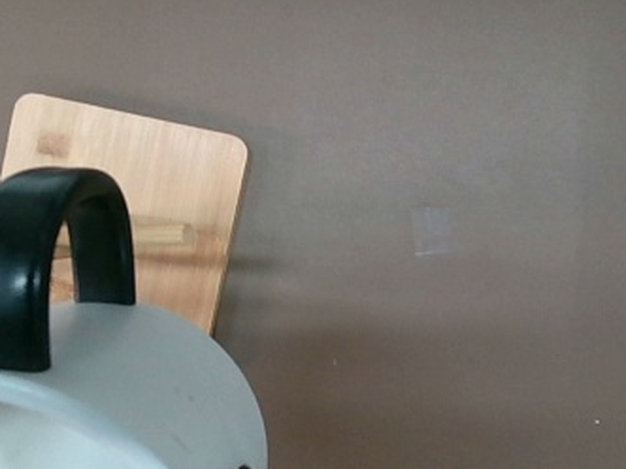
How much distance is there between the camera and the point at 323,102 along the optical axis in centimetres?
47.3

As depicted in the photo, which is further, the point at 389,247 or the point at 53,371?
the point at 389,247

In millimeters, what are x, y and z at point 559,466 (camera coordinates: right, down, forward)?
(157, 149, 466)

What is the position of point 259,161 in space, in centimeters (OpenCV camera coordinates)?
(-3.5, -4.7, 47.6)

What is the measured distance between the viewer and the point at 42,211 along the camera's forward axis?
125 mm

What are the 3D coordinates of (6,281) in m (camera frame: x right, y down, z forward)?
(-0.050, 0.008, 0.117)

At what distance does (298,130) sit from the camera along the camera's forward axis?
1.555ft

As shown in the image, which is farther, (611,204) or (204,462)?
(611,204)

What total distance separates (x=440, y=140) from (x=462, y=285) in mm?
93

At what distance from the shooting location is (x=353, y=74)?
0.47 metres

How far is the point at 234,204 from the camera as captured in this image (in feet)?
1.53

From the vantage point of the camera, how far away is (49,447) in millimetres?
189

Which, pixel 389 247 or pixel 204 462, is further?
pixel 389 247

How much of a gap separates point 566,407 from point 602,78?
0.21 m

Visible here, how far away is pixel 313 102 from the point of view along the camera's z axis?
0.47 meters

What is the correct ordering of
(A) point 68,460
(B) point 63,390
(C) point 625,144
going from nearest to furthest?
(B) point 63,390, (A) point 68,460, (C) point 625,144

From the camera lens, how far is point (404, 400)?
0.47 meters

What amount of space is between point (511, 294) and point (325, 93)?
17.5cm

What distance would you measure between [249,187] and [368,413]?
0.545ft

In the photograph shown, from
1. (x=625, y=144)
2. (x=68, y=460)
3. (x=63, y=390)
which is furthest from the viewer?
(x=625, y=144)

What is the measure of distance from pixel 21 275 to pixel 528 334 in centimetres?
39.9

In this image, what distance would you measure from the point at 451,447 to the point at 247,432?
335mm

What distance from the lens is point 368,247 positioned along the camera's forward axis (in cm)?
47.2
